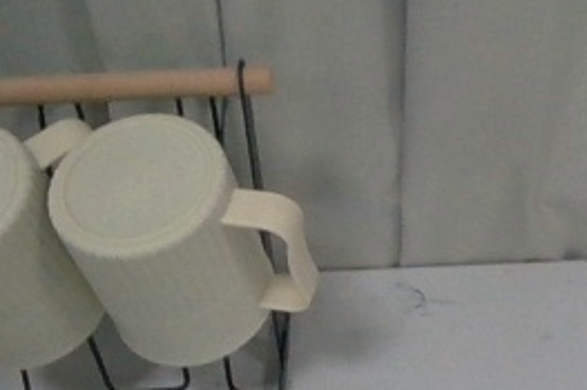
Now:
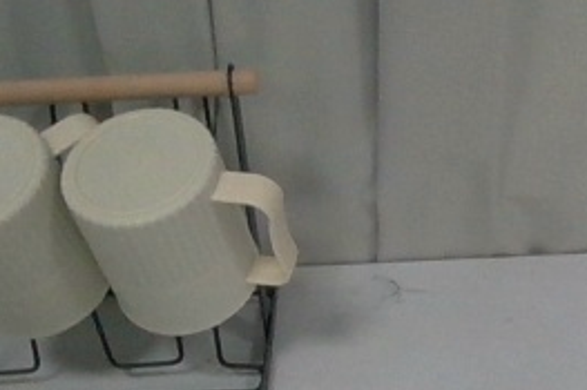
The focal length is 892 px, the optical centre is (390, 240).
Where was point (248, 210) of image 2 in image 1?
[263, 235]
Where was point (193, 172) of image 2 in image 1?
[199, 193]
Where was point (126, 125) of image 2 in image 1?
[122, 135]
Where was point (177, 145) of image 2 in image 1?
[181, 161]
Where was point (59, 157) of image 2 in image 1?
[47, 170]
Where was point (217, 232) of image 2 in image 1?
[227, 259]
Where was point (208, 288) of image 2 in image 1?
[218, 318]
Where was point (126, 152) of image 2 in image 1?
[122, 167]
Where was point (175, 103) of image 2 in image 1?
[178, 105]
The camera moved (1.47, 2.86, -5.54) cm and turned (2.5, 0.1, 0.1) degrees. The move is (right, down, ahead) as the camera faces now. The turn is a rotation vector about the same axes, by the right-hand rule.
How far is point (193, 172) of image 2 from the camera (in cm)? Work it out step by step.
In image 1: (199, 193)
Lens distortion: small
Corrected for the turn = (199, 193) rotated by (-2.5, -0.1, -0.1) degrees = (198, 232)
Parallax in y = 232 - 172 = 60 px
Pixels from centre = 232 - 240 = -8 px
Depth = (focal length × move down - pixels from centre × move ahead) / parallax = (892 × 2.86 - (-8) × (-5.54)) / 60 = (2551.12 - 44.32) / 60 = 2506.8 / 60 = 41.8 cm
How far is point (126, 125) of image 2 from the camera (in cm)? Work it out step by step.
In image 1: (122, 135)
Lens distortion: small
Corrected for the turn = (122, 135) rotated by (-2.5, -0.1, -0.1) degrees = (121, 175)
Parallax in y = 175 - 125 = 50 px
Pixels from centre = 175 - 240 = -65 px
Depth = (focal length × move down - pixels from centre × move ahead) / parallax = (892 × 2.86 - (-65) × (-5.54)) / 50 = (2551.12 - 360.1) / 50 = 2191.02 / 50 = 43.8 cm
